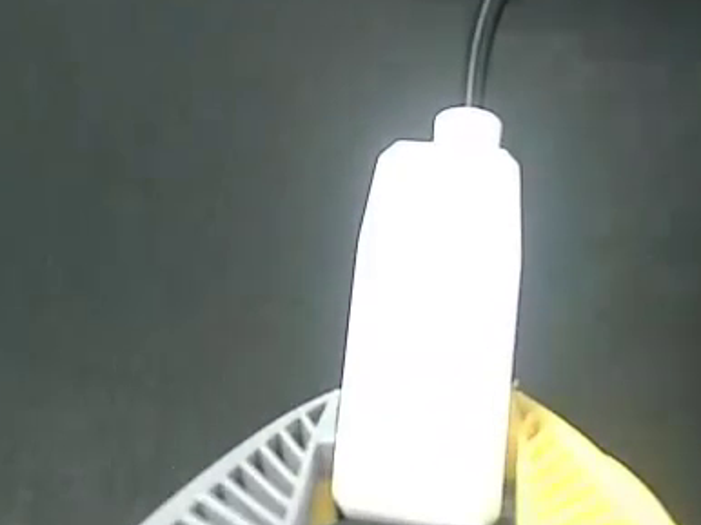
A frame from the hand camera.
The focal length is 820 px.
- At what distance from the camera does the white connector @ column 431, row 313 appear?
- 4 inches
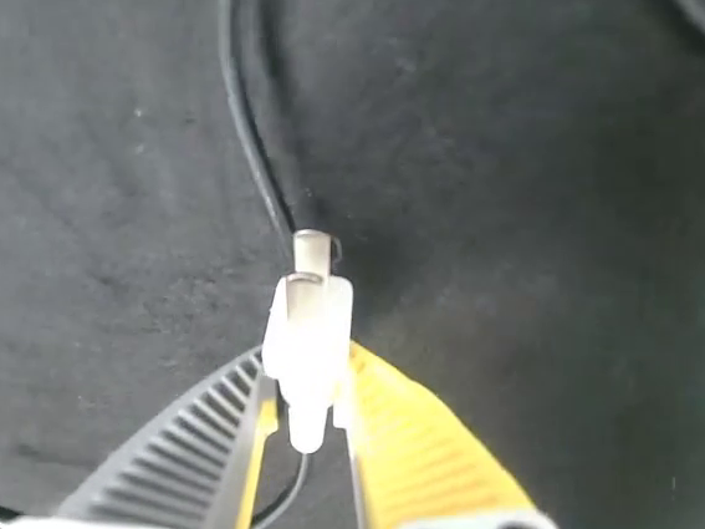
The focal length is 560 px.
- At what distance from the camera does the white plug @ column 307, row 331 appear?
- 4 inches
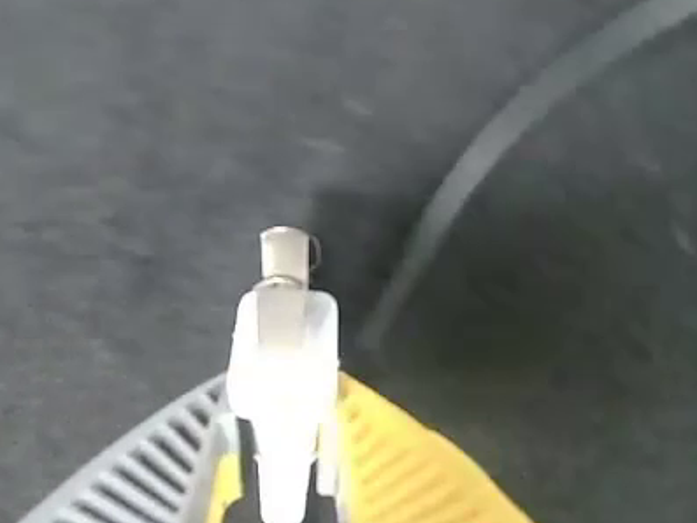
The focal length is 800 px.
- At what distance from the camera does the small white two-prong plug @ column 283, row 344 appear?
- 4 inches
